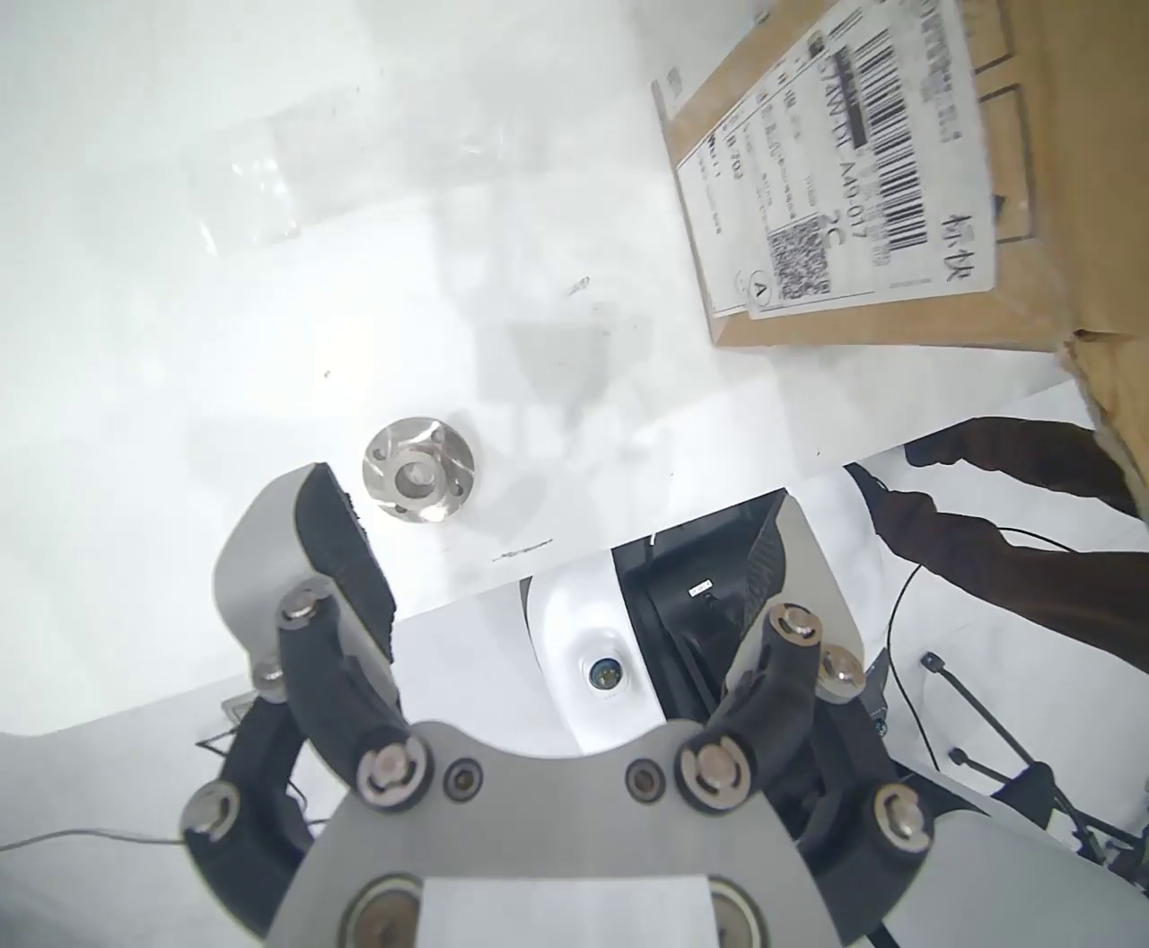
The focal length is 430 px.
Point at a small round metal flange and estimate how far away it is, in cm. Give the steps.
Location: (419, 470)
Endpoints: (362, 473), (475, 467)
Size in the image = sqrt((475 - 362)**2 + (473 - 467)**2) = 113 px
Physical size ~ 5.7 cm
Distance from the camera = focal length * physical size / size in the image = 430 * 5.7 / 113 = 21.7 cm
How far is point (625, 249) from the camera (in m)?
0.22
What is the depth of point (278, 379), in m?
0.20
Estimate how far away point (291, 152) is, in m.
0.18
